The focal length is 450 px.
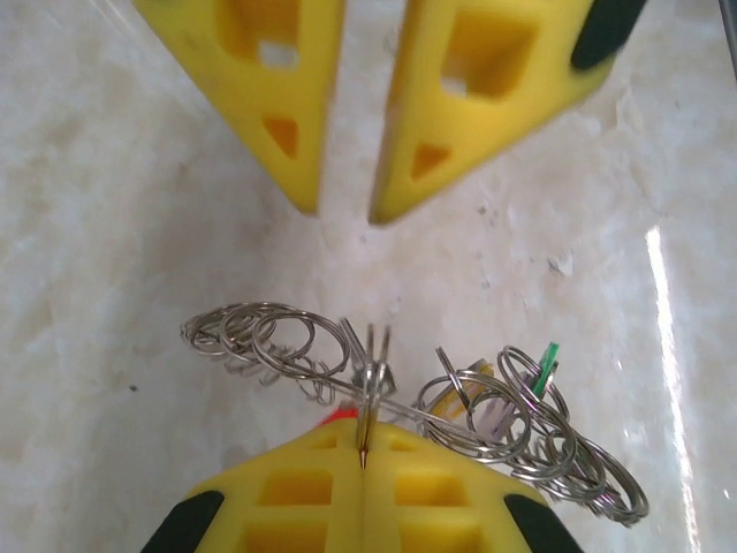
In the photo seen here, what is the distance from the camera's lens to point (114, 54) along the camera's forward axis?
39.3 centimetres

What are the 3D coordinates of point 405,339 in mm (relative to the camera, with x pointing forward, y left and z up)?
(257, -26, -33)

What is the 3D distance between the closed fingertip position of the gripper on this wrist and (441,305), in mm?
172

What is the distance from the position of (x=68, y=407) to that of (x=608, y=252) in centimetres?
34.4

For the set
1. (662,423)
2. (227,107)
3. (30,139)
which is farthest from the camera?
(30,139)

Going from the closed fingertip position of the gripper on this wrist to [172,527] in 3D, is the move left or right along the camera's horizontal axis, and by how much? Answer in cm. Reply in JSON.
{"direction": "left", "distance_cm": 2.4}

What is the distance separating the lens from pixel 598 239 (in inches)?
9.85

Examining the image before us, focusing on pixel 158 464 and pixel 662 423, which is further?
pixel 158 464

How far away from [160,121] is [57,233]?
0.383 ft

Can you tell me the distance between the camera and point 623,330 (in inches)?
9.17

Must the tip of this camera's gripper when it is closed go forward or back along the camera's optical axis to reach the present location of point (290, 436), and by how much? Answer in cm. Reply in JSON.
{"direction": "forward", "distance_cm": 16.1}

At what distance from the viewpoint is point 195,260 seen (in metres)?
0.306

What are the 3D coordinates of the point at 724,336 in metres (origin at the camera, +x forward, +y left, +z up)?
(0.222, -0.180, -0.028)

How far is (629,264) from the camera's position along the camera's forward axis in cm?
24.2

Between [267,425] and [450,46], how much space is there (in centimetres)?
23.9

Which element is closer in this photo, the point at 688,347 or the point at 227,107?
the point at 227,107

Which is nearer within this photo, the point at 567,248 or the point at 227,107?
the point at 227,107

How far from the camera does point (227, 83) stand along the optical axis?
0.197 ft

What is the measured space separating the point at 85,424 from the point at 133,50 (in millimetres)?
310

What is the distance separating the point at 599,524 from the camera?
20.9cm

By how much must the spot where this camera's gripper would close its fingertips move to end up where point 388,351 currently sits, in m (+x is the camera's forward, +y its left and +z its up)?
(0.163, -0.015, -0.006)

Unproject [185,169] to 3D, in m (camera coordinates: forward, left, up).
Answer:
(0.333, 0.129, 0.081)

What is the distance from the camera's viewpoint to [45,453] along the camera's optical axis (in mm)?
287

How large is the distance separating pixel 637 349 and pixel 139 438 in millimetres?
287

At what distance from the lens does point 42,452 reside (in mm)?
287

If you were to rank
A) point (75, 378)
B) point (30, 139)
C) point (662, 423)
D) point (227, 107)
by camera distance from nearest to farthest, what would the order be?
point (227, 107) → point (662, 423) → point (75, 378) → point (30, 139)

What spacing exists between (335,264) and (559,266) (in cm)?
12.9
